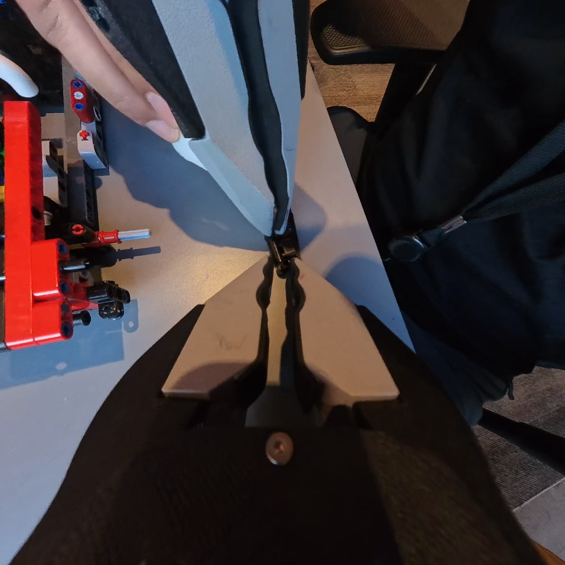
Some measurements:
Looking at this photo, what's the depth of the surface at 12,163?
3.7 inches
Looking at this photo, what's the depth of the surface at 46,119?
5.9 inches
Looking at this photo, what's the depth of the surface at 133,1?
2.5 inches
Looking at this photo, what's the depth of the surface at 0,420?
4.4 inches
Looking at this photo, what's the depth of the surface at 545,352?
8.2 inches
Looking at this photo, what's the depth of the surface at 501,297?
7.5 inches
